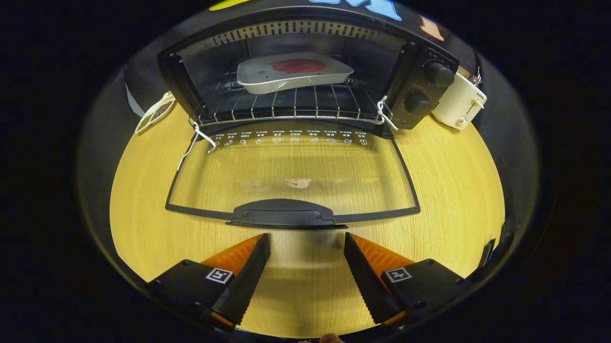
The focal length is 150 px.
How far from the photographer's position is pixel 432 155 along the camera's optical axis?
0.189 m

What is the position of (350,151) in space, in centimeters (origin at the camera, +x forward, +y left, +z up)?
(18.7, -5.1, 3.2)

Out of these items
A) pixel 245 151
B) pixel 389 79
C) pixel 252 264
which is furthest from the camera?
pixel 245 151

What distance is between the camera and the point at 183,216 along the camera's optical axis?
0.142m

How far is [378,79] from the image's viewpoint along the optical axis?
14.1 cm

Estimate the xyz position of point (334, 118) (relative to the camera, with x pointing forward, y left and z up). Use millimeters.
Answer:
(166, -28, 74)

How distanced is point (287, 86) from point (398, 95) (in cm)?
13.3

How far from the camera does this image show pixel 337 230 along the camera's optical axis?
142 millimetres

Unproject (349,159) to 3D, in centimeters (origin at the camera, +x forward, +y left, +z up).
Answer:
(18.1, -4.7, 1.9)

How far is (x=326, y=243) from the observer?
134 millimetres

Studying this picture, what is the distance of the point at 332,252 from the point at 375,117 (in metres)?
0.171

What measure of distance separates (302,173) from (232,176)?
0.084 meters

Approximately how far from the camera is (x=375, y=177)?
168 millimetres

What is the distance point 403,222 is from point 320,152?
137 millimetres

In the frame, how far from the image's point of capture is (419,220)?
0.453 feet

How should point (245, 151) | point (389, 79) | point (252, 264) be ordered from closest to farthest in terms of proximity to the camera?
point (252, 264) → point (389, 79) → point (245, 151)

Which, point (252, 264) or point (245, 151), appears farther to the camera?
point (245, 151)

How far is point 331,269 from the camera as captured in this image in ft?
0.389

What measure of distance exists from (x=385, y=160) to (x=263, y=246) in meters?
0.180

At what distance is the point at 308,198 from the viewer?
0.513 feet

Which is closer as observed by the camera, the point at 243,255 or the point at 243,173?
the point at 243,255

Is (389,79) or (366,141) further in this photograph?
(366,141)
